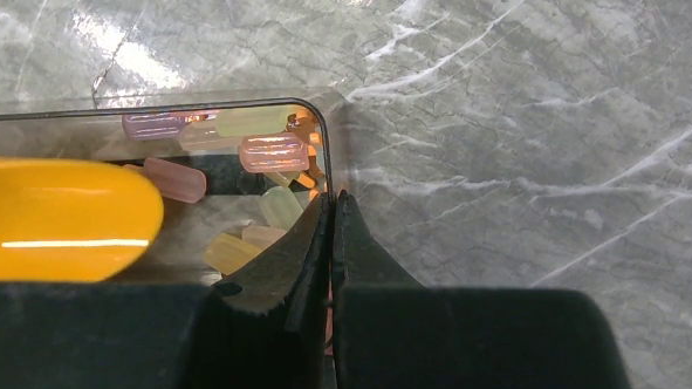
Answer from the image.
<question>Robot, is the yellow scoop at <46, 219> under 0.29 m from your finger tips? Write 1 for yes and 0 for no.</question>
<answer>1</answer>
